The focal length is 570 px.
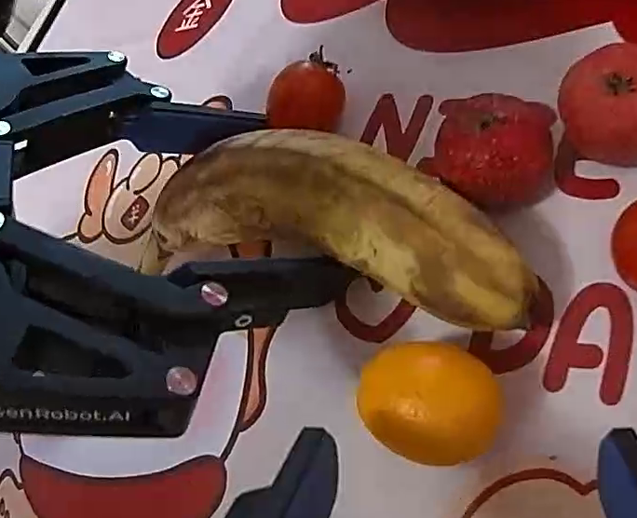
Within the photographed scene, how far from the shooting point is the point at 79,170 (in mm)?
303

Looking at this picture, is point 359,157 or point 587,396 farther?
point 359,157

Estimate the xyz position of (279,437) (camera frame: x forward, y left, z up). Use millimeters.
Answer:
(174, 14, -55)

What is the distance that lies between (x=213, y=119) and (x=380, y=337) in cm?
9.4

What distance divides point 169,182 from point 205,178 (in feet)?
0.078

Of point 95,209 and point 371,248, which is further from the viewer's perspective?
point 95,209

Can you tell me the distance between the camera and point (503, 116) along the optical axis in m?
0.142

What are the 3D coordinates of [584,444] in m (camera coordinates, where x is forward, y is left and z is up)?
(0.126, -0.065, -0.047)

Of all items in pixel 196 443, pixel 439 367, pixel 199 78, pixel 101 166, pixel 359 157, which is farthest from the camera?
pixel 101 166

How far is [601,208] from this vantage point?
0.145 m

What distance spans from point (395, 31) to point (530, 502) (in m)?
0.175

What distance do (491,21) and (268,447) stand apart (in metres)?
0.166

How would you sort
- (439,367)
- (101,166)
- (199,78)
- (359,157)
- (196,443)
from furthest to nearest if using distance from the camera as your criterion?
(101,166), (199,78), (196,443), (359,157), (439,367)

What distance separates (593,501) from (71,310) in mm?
139

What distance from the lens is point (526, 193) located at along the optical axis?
0.486 ft

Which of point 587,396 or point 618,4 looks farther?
point 618,4

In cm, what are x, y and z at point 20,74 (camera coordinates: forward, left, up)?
(16.7, 10.4, 6.1)

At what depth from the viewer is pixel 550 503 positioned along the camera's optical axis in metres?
0.125

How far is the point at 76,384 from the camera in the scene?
0.112 metres

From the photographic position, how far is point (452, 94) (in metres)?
0.185

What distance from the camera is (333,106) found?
19.3 cm

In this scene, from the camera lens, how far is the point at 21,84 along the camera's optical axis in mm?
164

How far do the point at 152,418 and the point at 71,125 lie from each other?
3.79 inches
